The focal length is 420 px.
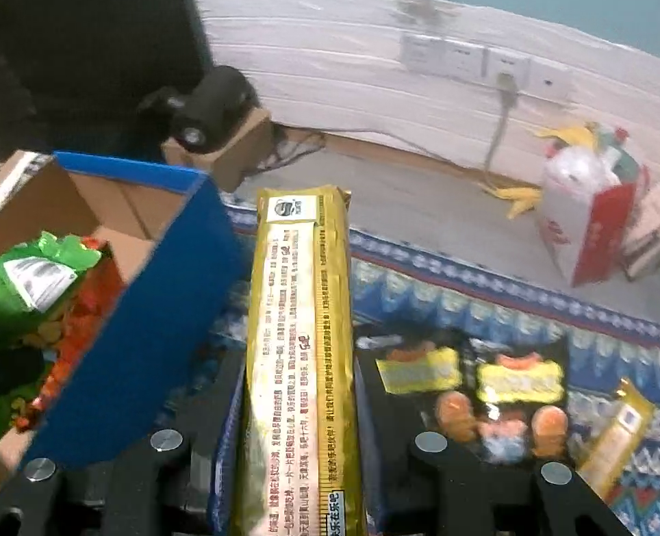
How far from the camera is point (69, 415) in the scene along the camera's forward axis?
7.91 inches

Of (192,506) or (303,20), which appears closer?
(192,506)

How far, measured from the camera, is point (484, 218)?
87.7 centimetres

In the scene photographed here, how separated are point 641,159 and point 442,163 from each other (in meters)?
0.469

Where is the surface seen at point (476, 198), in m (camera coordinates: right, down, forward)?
(0.334, -0.156, 0.910)

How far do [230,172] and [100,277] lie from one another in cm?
70.4

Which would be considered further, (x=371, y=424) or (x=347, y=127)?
(x=347, y=127)

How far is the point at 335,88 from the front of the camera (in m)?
0.911

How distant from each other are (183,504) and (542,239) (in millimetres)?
909

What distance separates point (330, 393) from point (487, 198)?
0.899 metres

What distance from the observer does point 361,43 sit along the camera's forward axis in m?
0.791

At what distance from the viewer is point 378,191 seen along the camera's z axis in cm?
94.9

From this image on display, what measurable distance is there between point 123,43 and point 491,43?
0.735m

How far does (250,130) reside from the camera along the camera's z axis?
0.963 m

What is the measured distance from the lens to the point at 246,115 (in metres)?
0.990

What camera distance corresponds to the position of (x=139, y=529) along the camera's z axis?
5.3 cm

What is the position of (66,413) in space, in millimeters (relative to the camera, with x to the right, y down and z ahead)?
(-149, 86, 198)

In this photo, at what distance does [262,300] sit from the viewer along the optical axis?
4.65 inches

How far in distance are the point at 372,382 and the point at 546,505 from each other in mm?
52

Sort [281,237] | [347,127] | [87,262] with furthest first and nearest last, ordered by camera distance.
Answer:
[347,127] → [87,262] → [281,237]

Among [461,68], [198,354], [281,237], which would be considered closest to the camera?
[281,237]

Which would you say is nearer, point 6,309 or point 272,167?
point 6,309

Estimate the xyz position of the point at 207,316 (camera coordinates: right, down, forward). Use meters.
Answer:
(-0.099, 0.040, 0.334)
